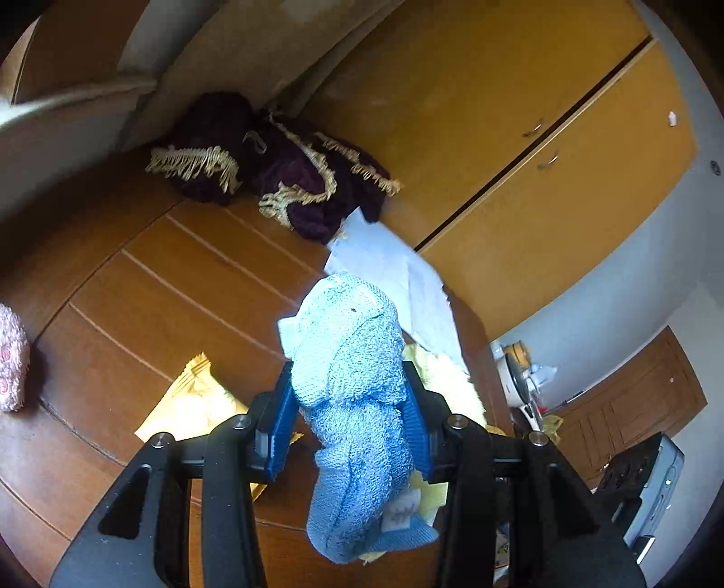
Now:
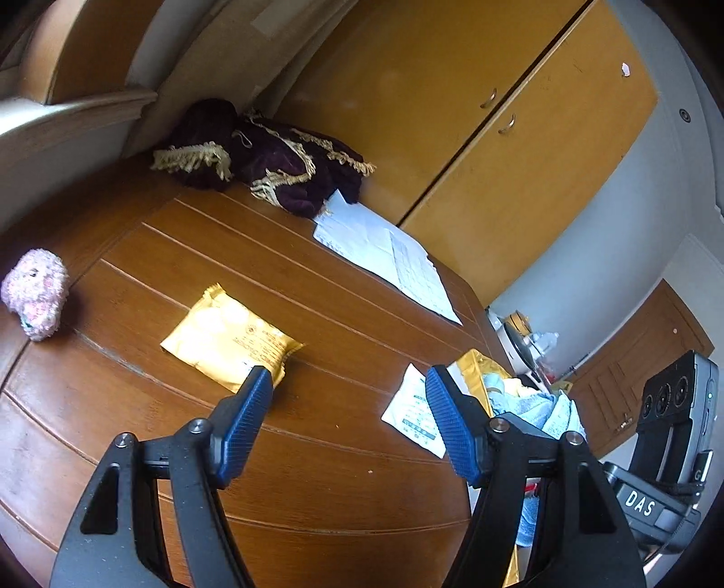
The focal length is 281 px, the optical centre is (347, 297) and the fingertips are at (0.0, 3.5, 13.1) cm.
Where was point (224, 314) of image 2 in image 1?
[206, 406]
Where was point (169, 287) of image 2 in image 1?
[147, 348]
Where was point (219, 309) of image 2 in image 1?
[200, 397]
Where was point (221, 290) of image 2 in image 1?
[205, 363]
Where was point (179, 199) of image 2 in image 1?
[172, 216]
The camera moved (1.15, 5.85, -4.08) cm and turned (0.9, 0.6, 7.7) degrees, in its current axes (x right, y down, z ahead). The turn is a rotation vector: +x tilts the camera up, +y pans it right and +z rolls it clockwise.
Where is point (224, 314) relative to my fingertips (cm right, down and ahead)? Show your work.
Same point in image 1: (206, 406)
Lens distortion: too large to triangulate
Depth ≈ 16.7 cm
Right of the camera ≈ -7.9 cm
Down from the camera ≈ 1.1 cm
From the fingertips = (right, down, depth) - fingertips = (-7.9, 1.1, 16.7) - (0.0, 3.5, 13.1) = (-7.9, -2.4, 3.6) cm
Between the fingers? no
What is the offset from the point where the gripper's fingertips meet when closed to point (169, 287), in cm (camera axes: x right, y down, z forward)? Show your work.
Same point in image 1: (147, 348)
Lens distortion: too large to triangulate
Depth ≈ 18.0 cm
Right of the camera ≈ -13.4 cm
Down from the camera ≈ -0.7 cm
From the fingertips = (right, down, depth) - fingertips = (-13.4, -0.7, 18.0) - (0.0, 3.5, 13.1) = (-13.4, -4.2, 4.9) cm
Between the fingers? no
